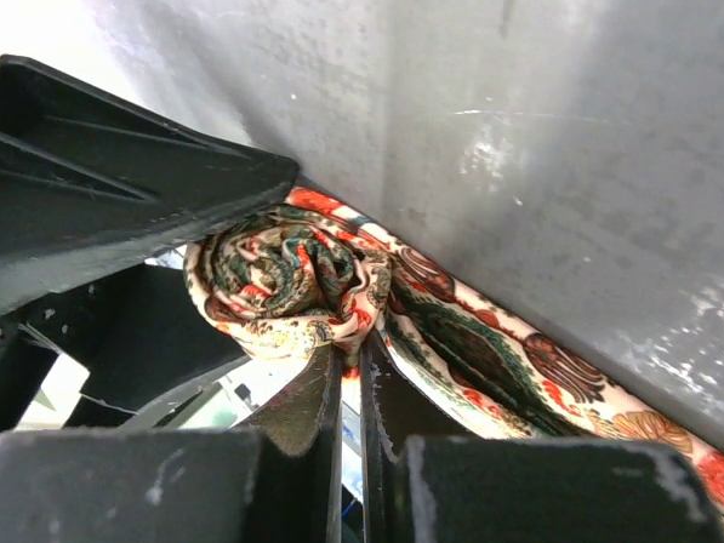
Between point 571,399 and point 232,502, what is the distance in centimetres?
8.5

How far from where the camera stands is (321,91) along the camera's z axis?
9.8 centimetres

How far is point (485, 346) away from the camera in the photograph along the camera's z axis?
4.47 inches

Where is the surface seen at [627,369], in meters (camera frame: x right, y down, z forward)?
(0.050, 0.018, 0.088)

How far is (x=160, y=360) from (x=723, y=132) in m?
0.18

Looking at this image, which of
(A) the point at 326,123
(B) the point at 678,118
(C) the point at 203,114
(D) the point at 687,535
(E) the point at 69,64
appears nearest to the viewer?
(D) the point at 687,535

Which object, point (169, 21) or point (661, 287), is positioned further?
point (169, 21)

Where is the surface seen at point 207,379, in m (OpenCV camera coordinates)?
(-0.057, 0.040, 0.177)

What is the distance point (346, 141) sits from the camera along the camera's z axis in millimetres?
104

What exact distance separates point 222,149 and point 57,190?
0.135ft

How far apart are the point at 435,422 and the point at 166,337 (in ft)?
0.45

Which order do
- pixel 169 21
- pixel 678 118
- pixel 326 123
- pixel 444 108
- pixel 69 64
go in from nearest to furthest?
1. pixel 678 118
2. pixel 444 108
3. pixel 326 123
4. pixel 169 21
5. pixel 69 64

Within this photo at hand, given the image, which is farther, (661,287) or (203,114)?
(203,114)

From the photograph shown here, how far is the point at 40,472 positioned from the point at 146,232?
0.291 ft

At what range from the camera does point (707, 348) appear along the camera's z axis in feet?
0.23

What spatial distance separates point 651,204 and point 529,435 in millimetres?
75

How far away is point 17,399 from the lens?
0.554ft

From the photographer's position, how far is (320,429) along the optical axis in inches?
2.93

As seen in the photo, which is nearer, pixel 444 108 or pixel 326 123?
pixel 444 108

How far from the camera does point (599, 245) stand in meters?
0.07

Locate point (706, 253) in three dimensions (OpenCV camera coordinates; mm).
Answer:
(45, -2, 61)

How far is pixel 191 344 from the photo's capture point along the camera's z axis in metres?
0.18

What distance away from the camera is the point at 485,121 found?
0.239 feet
